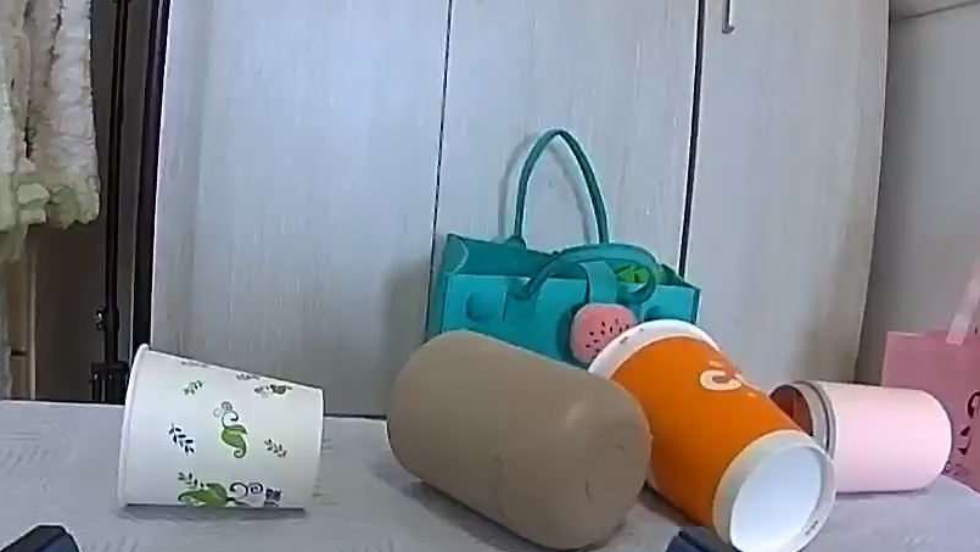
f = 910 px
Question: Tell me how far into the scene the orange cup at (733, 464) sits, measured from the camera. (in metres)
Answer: 0.360 m

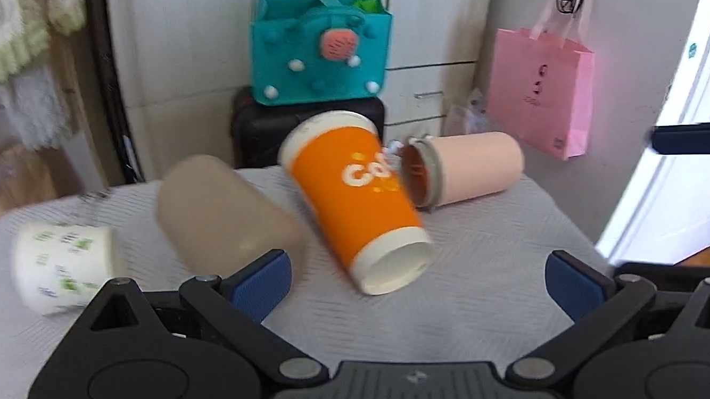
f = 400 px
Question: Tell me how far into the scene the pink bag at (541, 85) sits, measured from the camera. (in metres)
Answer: 0.925 m

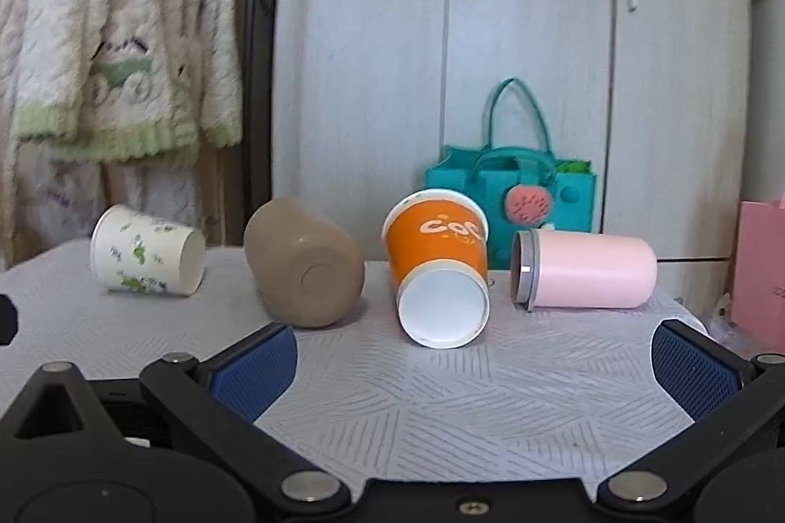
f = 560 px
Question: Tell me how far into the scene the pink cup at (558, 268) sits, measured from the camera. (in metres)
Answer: 0.412 m

